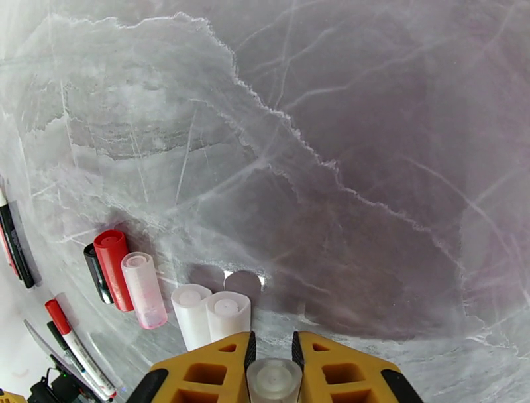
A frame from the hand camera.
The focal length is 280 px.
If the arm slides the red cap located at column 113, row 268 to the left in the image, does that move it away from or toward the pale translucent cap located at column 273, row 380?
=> away from
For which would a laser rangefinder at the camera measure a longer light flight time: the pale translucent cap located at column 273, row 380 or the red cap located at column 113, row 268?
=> the red cap
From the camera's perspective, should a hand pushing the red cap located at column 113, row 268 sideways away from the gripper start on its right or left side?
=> right
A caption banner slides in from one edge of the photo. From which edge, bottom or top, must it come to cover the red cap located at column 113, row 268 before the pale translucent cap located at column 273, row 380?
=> top
